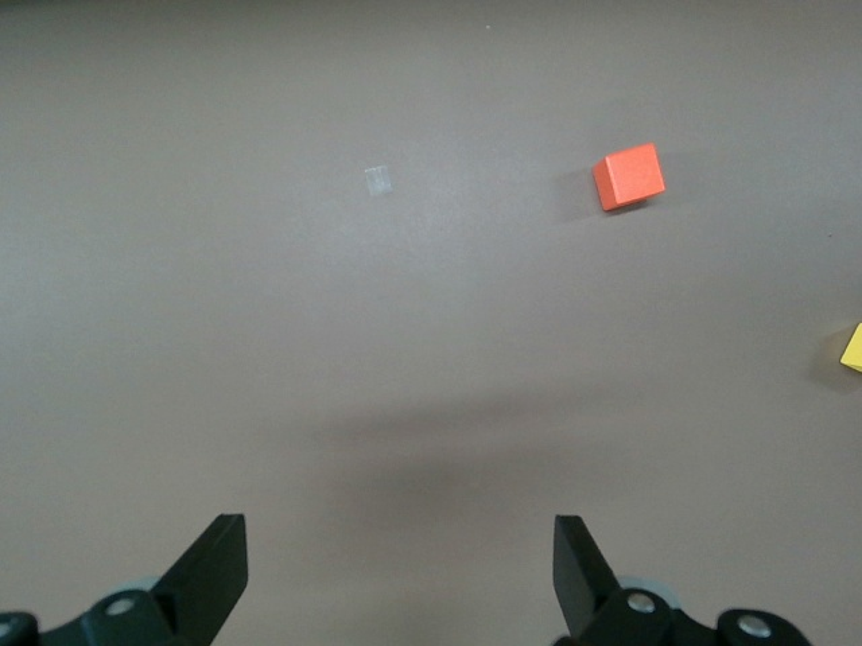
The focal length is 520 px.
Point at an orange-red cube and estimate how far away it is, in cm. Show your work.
Location: (628, 175)
Edges: (621, 151), (636, 203)
Apparent span = √((636 - 621)² + (203 - 151)²) = 54 px
True span ≈ 5.3 cm
Distance from the camera = focal length × true span / apparent span = 520 × 5.3 / 54 = 51.0 cm
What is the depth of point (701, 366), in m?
0.57
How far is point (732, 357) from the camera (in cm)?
56.7
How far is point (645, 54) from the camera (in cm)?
54.3
